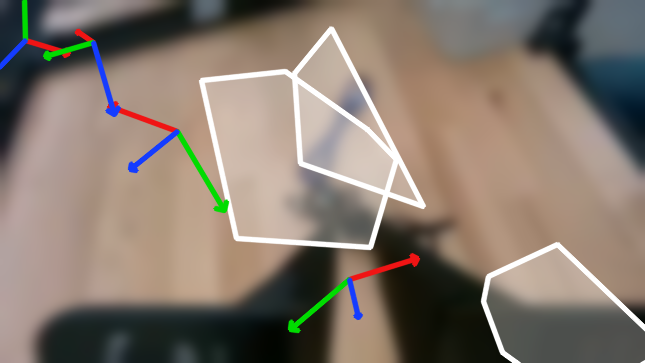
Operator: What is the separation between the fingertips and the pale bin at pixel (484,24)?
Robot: Roughly 35.9 cm.
